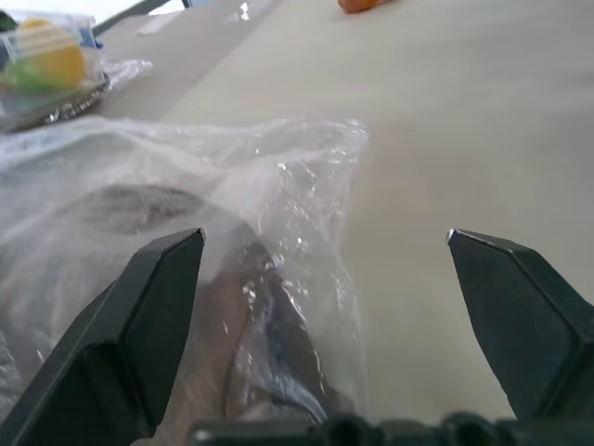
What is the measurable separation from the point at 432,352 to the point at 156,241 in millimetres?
84

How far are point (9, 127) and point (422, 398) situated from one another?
0.294m

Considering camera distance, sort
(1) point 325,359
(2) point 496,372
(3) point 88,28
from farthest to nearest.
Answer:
(3) point 88,28 → (1) point 325,359 → (2) point 496,372

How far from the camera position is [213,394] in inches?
4.12

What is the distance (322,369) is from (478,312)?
0.047 meters

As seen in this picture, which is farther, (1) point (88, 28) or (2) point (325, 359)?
(1) point (88, 28)

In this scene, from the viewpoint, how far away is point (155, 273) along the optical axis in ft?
0.235

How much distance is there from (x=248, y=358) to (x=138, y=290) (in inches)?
2.08

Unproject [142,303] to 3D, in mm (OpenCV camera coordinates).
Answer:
(-28, 14, 65)

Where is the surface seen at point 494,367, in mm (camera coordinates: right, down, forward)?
(44, 32, 81)

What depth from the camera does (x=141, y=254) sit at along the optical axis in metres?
0.079

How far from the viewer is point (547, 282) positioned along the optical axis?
69 millimetres

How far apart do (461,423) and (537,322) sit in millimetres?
26

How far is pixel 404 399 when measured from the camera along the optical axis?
0.102m

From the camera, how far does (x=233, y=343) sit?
11.2 centimetres

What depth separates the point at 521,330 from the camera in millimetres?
71

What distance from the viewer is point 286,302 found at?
11.9 centimetres

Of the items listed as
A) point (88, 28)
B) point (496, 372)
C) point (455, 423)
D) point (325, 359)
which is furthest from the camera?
point (88, 28)

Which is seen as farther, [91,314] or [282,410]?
[282,410]

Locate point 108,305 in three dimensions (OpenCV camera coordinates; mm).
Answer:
(-34, 15, 65)

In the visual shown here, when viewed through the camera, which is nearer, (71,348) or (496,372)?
(71,348)

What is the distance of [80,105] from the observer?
28.7 cm
